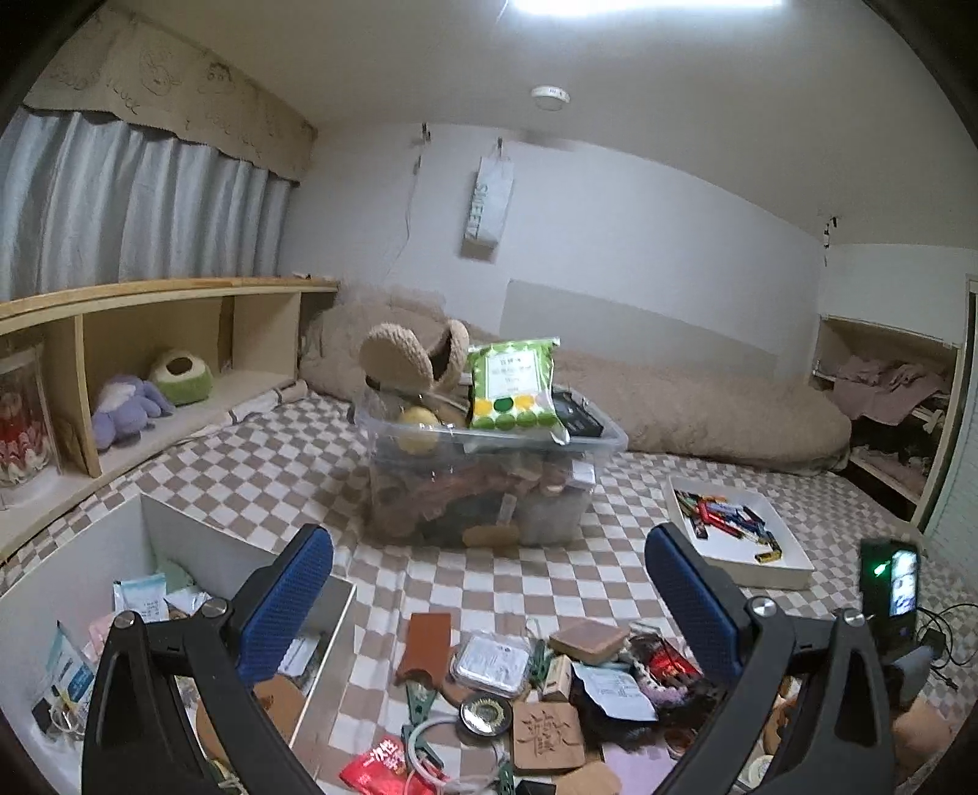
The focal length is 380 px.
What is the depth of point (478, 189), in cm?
102.7
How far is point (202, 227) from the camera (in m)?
0.75
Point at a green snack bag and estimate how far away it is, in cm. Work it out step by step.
Pixel: (511, 373)
Edges: (471, 396), (550, 391)
Span in the image = √((550 − 471)² + (396 − 391)²) = 79 px
True span ≈ 10.3 cm
Distance from the camera = focal length × true span ÷ span in the image = 380 × 10.3 ÷ 79 = 49.5 cm
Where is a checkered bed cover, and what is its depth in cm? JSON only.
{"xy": [273, 473], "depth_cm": 57.8}
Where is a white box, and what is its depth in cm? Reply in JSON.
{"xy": [222, 559], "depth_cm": 28.2}
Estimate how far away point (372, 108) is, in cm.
91.5
